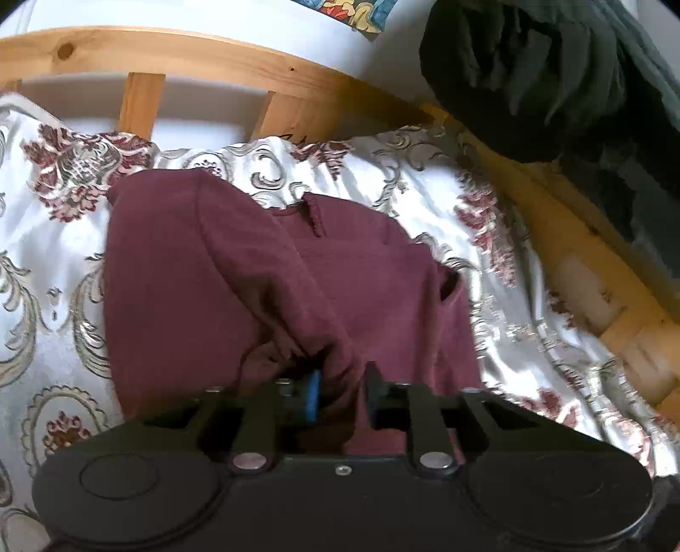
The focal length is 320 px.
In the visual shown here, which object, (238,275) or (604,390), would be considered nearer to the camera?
(238,275)

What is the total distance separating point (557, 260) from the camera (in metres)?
0.446

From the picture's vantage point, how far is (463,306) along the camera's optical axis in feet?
0.983

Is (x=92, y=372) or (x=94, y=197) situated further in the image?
(x=94, y=197)

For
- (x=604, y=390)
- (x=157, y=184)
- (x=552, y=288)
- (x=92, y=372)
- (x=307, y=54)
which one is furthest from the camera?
(x=552, y=288)

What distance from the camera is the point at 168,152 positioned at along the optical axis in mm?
293

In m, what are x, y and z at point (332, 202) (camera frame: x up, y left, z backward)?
(0.090, 0.011, -0.306)

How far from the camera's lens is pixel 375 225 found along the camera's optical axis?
1.007ft

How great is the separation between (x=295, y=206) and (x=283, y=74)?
0.191 metres

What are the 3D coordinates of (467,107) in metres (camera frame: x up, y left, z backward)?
(0.199, -0.131, -0.280)

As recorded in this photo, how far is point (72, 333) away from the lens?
6.06 inches

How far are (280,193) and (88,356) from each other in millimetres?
240

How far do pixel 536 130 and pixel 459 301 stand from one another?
8.47 inches

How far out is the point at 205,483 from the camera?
0.162ft

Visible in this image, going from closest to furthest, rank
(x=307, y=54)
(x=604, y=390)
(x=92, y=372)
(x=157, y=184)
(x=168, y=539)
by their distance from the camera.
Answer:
(x=168, y=539) < (x=92, y=372) < (x=157, y=184) < (x=604, y=390) < (x=307, y=54)

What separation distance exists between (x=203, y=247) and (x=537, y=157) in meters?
0.386

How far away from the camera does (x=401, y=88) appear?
0.520 metres

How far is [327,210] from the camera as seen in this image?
11.77 inches

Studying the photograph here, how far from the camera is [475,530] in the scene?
38 mm

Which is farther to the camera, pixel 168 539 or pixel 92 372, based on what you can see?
pixel 92 372

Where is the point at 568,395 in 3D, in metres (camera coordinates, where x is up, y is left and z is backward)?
(-0.113, -0.248, -0.276)

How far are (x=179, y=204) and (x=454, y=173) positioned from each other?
13.53 inches

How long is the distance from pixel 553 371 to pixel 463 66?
1.142ft
